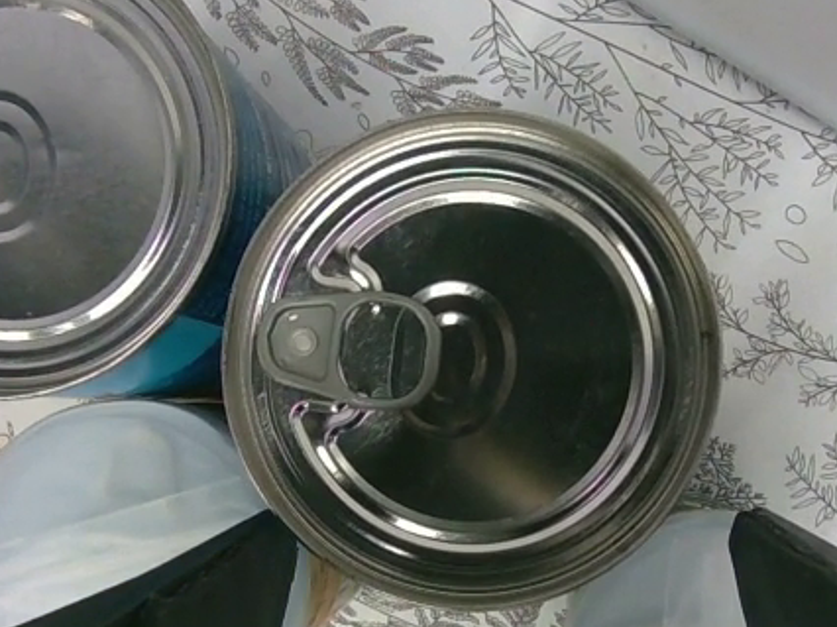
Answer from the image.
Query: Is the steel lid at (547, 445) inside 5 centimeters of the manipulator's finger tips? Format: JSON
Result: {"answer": true}
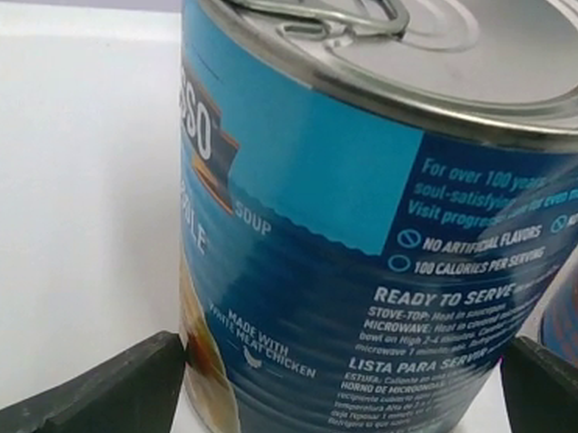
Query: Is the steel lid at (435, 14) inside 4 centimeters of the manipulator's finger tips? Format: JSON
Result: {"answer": false}
